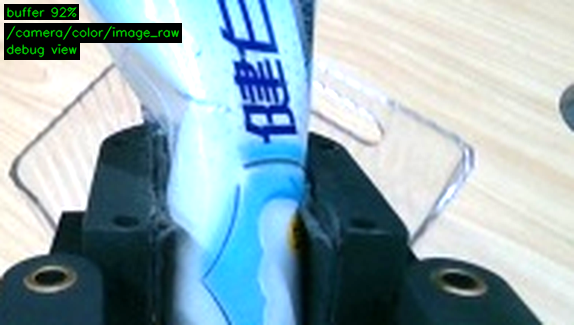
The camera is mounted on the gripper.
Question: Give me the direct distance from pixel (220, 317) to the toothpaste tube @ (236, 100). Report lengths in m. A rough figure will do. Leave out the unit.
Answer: 0.03

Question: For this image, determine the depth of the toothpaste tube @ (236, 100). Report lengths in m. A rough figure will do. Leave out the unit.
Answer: 0.09

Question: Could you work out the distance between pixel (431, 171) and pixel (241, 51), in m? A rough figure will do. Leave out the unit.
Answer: 0.13

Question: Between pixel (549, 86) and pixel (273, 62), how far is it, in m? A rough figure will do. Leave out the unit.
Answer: 0.31

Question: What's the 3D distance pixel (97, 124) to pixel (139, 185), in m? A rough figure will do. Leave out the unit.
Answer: 0.13

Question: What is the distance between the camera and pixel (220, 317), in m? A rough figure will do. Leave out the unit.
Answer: 0.08

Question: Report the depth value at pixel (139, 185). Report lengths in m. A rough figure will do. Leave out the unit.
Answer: 0.09

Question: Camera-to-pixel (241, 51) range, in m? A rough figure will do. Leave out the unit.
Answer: 0.09

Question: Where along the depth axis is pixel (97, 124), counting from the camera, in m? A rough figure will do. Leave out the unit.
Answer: 0.21

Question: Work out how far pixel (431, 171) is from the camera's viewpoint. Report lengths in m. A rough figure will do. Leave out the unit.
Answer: 0.20

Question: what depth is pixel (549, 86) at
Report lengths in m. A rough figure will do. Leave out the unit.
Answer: 0.36

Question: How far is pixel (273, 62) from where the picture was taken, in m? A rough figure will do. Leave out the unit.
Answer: 0.09

